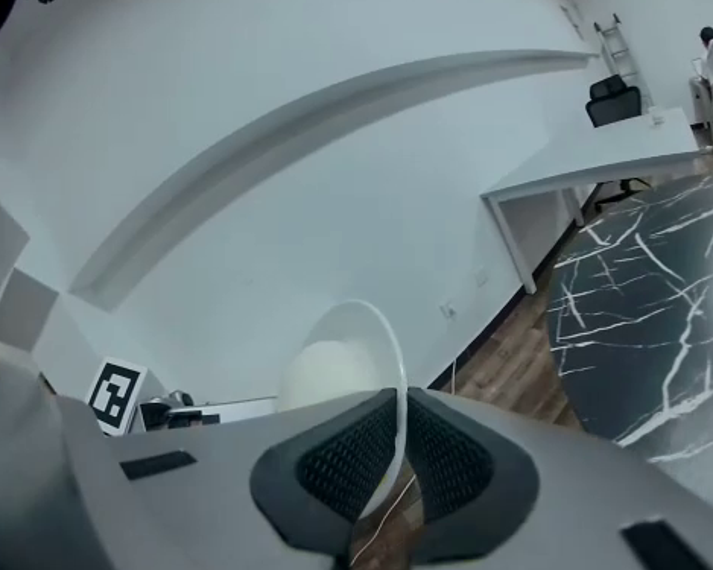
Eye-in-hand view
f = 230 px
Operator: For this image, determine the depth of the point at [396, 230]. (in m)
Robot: 0.983 m
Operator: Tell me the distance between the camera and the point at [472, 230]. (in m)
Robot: 1.080 m
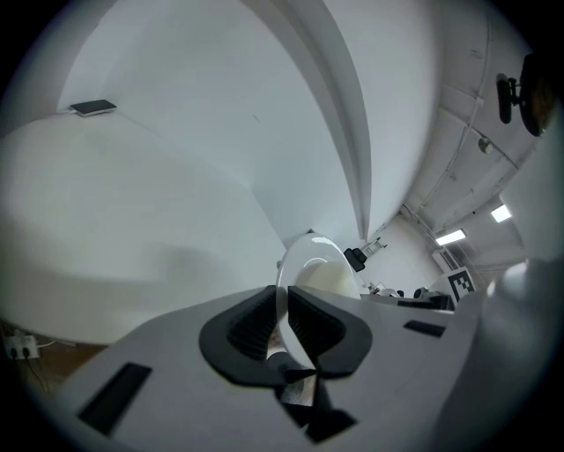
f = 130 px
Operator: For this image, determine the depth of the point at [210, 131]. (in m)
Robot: 0.421 m
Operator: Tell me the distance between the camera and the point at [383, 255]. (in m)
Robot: 3.813 m
